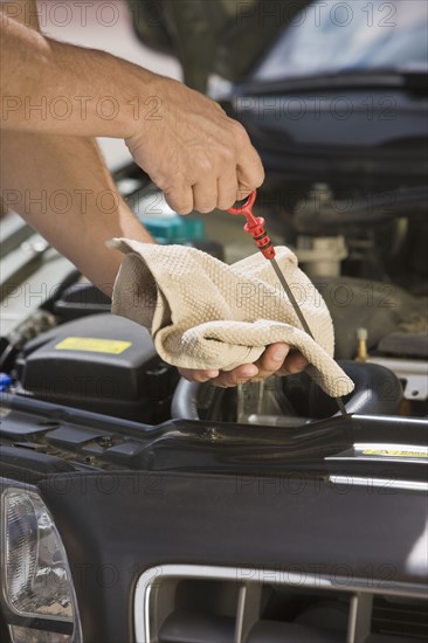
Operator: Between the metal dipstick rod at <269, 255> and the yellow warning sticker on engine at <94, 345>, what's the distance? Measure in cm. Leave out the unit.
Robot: 31
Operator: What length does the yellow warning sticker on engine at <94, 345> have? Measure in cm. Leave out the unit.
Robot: 9
